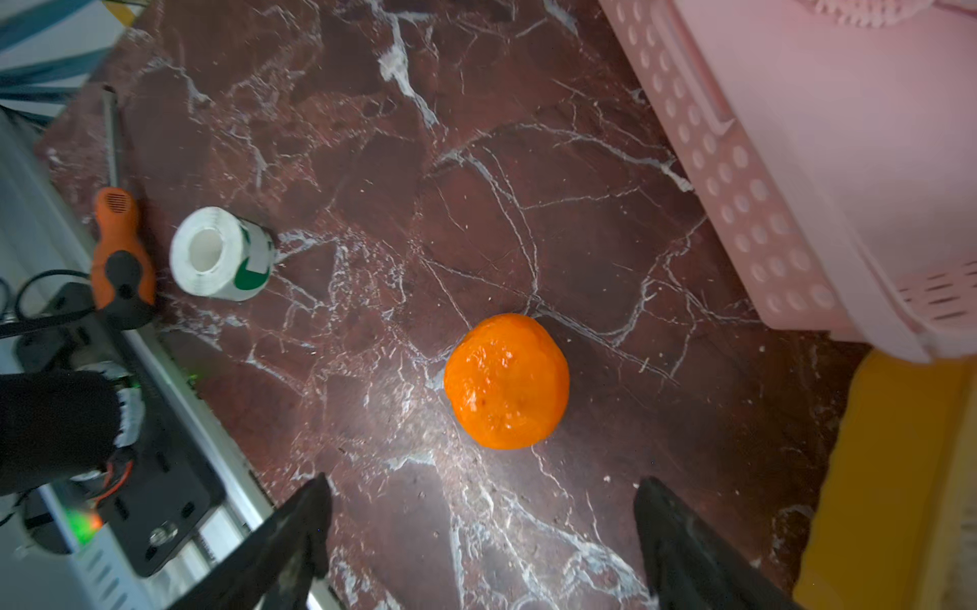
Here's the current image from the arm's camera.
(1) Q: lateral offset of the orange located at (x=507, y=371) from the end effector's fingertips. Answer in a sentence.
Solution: To be in line with the orange located at (x=507, y=371), the fingertips should slide 0.012 metres to the right.
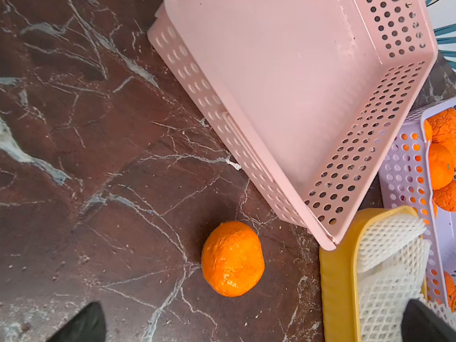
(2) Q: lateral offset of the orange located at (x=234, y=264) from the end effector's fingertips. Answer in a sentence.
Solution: To be in line with the orange located at (x=234, y=264), the fingertips should slide 0.016 metres to the left.
